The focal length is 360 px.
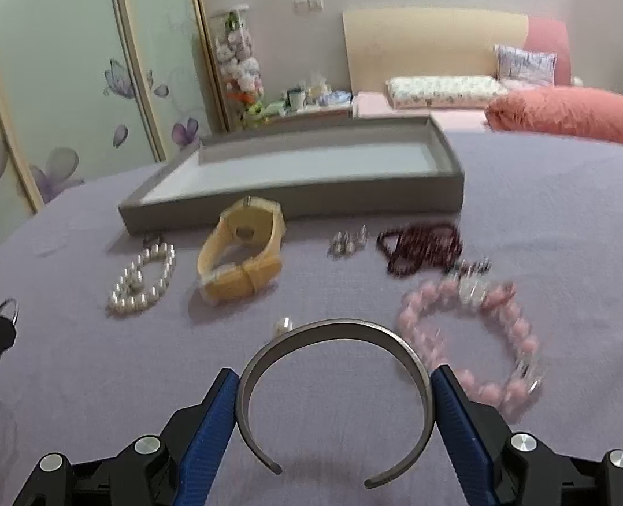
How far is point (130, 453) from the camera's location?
0.208 feet

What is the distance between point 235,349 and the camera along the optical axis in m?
0.193

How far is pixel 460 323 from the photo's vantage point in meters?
0.179

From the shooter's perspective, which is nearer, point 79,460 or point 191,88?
point 79,460

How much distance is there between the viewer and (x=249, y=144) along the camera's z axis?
47.7 centimetres

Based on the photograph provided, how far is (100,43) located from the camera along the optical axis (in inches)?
43.64

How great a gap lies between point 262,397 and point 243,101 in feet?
7.237

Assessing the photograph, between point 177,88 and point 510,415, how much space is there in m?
2.049

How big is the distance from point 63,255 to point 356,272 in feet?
1.136

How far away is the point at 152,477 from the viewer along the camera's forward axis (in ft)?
0.198

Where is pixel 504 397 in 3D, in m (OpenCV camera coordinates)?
(0.086, 0.063, 0.132)

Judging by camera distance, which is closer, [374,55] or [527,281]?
[527,281]

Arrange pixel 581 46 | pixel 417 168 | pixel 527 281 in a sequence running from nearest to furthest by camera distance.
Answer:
pixel 527 281, pixel 417 168, pixel 581 46

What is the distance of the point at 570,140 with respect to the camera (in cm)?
40.2

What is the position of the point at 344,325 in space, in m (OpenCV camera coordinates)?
(0.012, 0.027, 0.129)

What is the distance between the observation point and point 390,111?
1.685 metres

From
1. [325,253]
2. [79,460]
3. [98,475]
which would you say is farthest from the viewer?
[325,253]

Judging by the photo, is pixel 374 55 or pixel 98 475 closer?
pixel 98 475

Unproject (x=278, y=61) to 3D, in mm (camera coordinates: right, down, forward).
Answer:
(-227, -1243, 2073)

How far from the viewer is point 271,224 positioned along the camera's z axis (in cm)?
26.1

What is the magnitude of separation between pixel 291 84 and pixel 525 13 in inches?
64.35

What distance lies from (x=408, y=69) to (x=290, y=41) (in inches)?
29.93

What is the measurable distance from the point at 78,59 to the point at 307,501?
153.0cm
